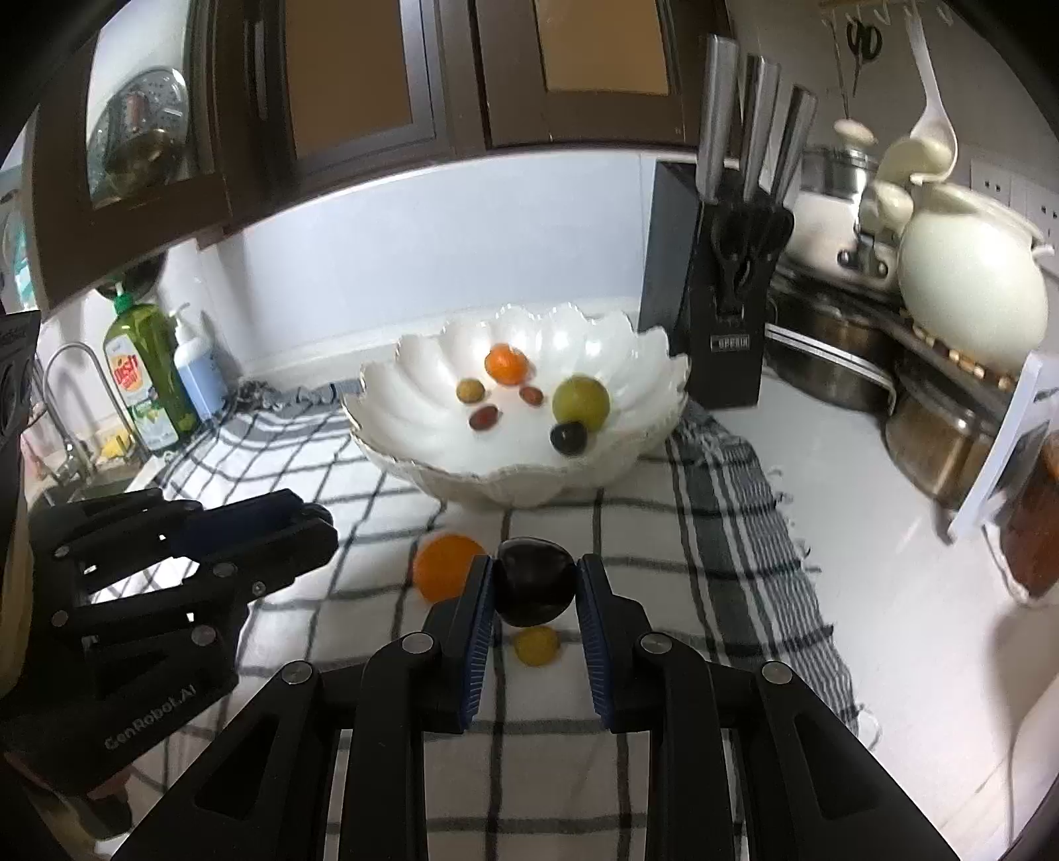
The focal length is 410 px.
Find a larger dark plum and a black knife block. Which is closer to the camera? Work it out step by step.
Larger dark plum: pixel (533, 582), depth ≈ 11.6 cm
Black knife block: pixel (701, 291), depth ≈ 31.3 cm
Depths: 11.6 < 31.3
Closer: larger dark plum
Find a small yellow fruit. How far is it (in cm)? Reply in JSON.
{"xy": [536, 646], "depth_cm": 19.2}
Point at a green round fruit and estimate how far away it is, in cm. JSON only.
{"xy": [582, 399], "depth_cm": 32.6}
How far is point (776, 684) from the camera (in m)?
0.061
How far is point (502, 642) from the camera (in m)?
0.211
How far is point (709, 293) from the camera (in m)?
0.313
